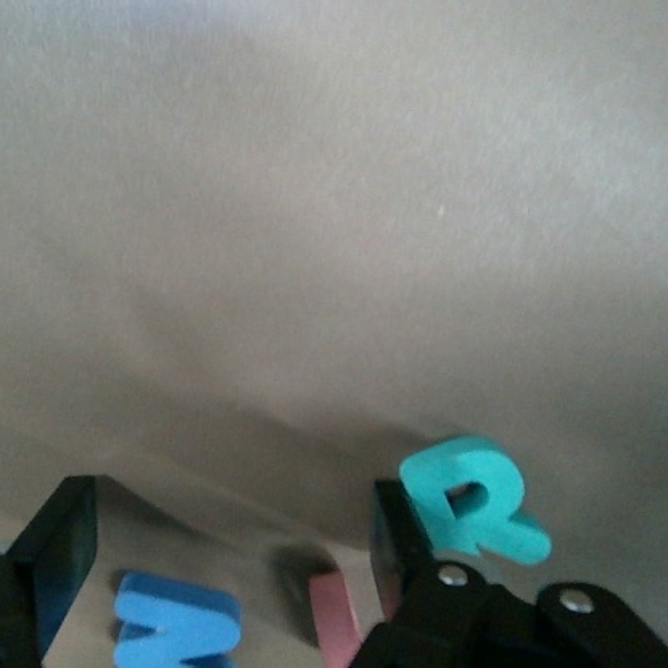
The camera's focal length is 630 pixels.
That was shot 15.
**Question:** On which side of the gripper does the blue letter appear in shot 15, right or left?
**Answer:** left

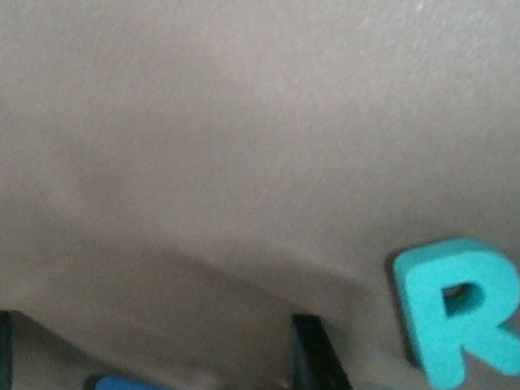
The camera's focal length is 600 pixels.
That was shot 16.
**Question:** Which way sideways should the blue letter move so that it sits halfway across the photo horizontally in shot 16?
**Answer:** left

